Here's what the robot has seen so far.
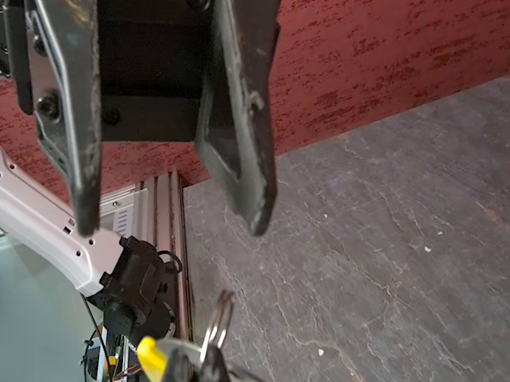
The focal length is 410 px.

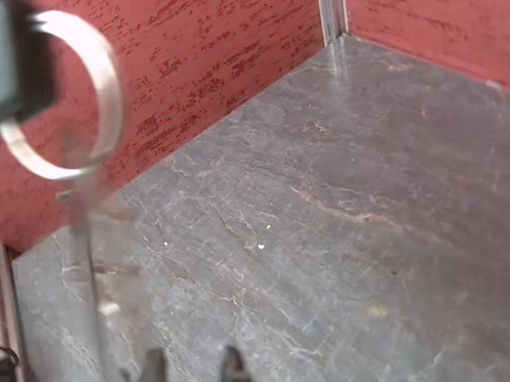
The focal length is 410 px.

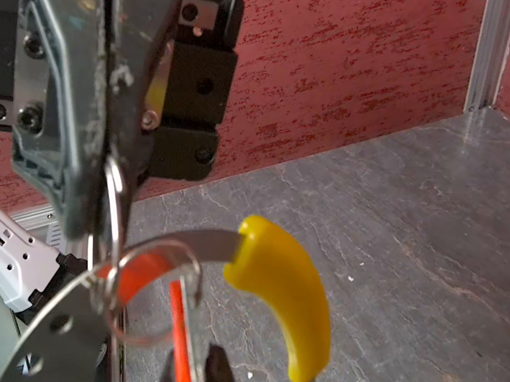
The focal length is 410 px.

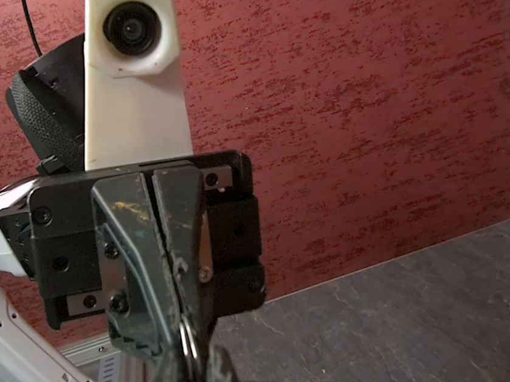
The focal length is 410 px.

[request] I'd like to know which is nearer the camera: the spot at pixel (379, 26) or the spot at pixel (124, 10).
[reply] That's the spot at pixel (124, 10).
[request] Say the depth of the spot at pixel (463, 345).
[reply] The camera is 648 millimetres from the spot at pixel (463, 345).
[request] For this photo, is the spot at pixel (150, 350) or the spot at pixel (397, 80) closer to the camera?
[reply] The spot at pixel (150, 350) is the nearer one.
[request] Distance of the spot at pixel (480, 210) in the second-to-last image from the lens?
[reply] 664 millimetres, roughly.
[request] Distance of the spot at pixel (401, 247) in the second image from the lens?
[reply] Roughly 499 millimetres.
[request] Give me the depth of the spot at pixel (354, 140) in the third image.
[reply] The depth is 866 millimetres.
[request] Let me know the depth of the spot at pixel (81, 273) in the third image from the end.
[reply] 567 millimetres.
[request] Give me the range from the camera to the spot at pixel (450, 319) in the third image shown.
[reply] I'd say 551 millimetres.
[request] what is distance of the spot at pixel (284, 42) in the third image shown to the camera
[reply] 690 millimetres from the camera.
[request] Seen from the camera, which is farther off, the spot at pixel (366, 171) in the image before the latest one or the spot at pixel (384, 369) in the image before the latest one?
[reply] The spot at pixel (366, 171) in the image before the latest one is more distant.
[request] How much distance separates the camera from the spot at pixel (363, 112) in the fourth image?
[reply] Roughly 736 millimetres.
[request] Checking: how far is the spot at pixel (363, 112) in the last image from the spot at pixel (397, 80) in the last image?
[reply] About 73 millimetres apart.
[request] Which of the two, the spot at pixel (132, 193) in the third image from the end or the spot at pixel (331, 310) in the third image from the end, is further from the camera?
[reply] It would be the spot at pixel (132, 193) in the third image from the end.
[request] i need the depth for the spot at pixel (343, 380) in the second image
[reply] The depth is 424 millimetres.
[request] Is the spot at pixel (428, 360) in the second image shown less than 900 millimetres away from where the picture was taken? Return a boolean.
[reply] true
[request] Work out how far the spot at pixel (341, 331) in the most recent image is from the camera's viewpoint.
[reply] Roughly 699 millimetres from the viewpoint.
